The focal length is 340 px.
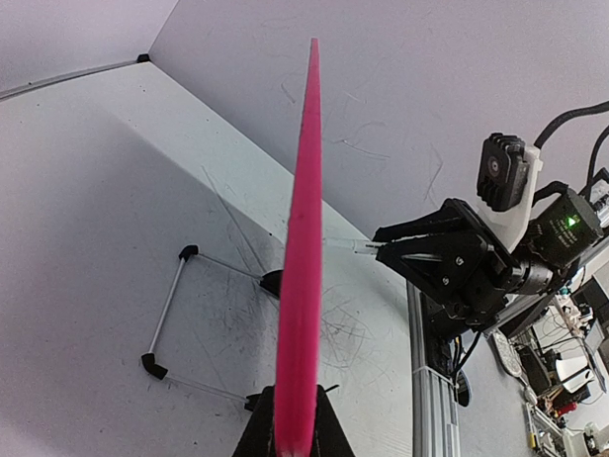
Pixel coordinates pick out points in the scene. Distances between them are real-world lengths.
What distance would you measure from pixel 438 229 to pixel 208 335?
23.2 centimetres

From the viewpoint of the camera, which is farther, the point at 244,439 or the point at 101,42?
the point at 101,42

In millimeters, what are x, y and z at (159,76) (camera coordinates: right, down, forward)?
(-279, -293, 565)

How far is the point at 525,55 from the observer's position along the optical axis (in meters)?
0.483

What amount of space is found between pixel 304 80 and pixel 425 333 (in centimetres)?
52.0

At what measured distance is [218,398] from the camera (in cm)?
27.2

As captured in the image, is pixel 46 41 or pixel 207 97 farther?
pixel 207 97

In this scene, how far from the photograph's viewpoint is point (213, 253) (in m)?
0.384

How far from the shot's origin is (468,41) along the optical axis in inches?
19.65

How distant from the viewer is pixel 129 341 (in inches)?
9.85

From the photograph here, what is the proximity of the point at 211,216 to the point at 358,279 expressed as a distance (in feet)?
0.908

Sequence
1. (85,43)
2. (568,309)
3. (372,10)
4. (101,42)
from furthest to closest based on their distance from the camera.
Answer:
(568,309) → (372,10) → (101,42) → (85,43)

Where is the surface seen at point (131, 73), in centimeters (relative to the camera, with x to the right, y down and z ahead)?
(-31.2, -28.1, 51.1)

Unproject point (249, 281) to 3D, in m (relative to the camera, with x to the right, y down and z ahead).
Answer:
(-0.066, 0.063, 0.396)

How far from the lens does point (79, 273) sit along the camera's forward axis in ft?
0.830

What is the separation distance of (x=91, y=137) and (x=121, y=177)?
7.8 centimetres

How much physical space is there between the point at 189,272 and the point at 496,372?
0.801 meters

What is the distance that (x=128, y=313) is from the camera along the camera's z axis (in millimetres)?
266

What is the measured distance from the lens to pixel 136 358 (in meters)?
0.245

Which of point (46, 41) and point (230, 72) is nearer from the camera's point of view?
point (46, 41)

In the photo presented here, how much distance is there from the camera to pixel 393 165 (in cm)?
64.0

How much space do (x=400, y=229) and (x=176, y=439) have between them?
244 mm

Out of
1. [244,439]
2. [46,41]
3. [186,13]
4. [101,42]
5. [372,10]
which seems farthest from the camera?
[186,13]
